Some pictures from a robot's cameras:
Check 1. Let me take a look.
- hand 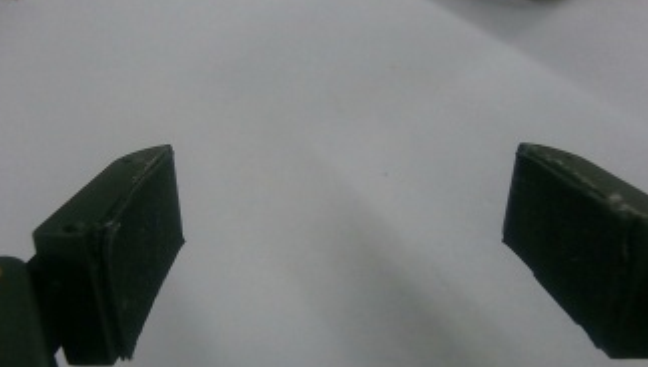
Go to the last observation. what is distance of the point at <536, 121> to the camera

Approximately 7.2 inches.

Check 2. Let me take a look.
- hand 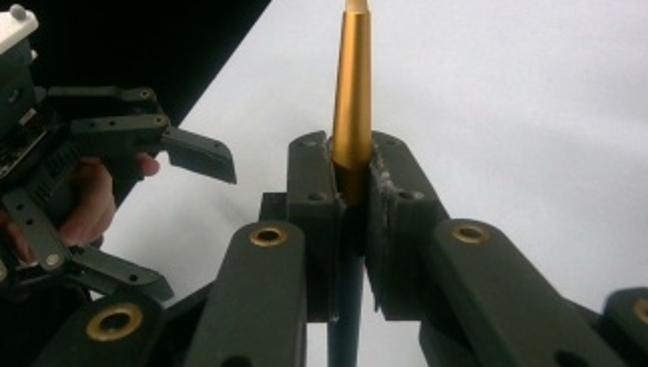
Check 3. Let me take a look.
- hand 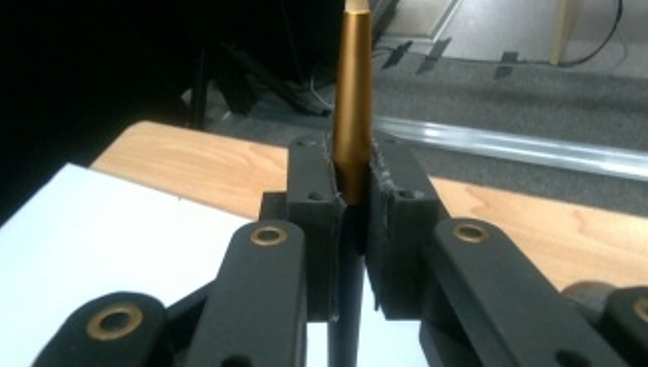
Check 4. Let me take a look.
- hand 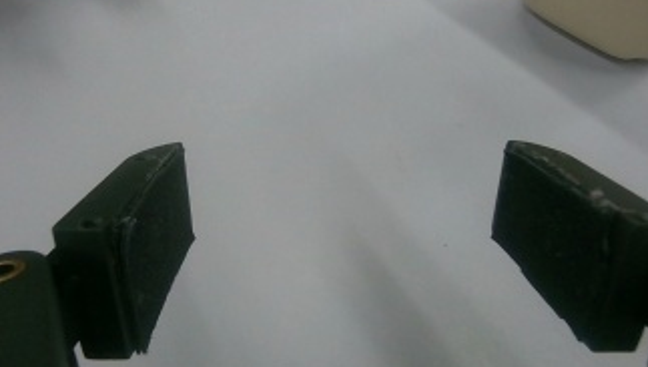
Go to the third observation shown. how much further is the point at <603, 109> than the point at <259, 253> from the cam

Something like 46.1 inches.

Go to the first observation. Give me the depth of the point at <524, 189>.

It's about 3.7 inches away.

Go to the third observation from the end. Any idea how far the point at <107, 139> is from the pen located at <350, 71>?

I'd say 6.4 inches.

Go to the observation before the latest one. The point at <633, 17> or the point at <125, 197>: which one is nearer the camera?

Should be the point at <125, 197>.

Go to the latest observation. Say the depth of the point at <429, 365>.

Close to 5.7 inches.

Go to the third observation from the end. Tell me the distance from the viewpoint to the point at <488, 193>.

Estimated at 7.9 inches.

